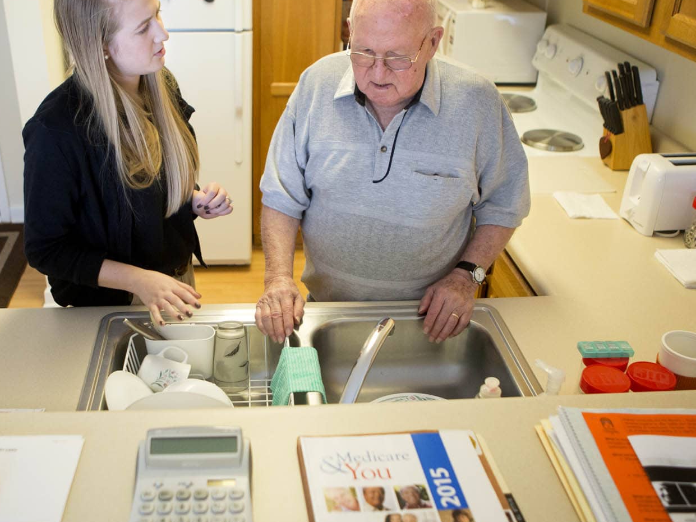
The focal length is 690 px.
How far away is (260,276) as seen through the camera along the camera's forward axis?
134 inches

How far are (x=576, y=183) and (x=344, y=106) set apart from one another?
1008mm

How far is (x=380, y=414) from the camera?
93 centimetres

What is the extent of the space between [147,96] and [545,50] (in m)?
1.99

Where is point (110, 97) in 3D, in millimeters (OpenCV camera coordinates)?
(-467, -323, 1325)

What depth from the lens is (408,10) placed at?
1322 mm

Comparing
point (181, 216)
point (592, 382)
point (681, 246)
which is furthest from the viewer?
point (681, 246)

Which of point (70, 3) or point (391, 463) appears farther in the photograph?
point (70, 3)

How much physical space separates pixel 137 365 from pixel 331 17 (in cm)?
223

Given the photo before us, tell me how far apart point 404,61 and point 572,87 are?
1.58 m

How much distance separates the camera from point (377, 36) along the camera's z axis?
1.34 metres

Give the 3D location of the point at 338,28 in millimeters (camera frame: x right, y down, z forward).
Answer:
(-49, -1046, 3155)

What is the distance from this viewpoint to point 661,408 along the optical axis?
0.95 m

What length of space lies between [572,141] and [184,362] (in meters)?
1.77

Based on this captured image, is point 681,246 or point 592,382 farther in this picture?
point 681,246

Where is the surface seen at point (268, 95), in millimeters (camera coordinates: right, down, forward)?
(-375, -772, 3223)

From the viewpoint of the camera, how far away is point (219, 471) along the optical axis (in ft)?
2.62

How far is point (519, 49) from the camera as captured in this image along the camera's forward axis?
10.2ft

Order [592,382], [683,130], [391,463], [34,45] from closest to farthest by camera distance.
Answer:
[391,463], [592,382], [683,130], [34,45]

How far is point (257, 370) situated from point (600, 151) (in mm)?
1522

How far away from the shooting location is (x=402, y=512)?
78 cm

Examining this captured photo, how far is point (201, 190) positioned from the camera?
169 cm

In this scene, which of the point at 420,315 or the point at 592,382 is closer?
the point at 592,382
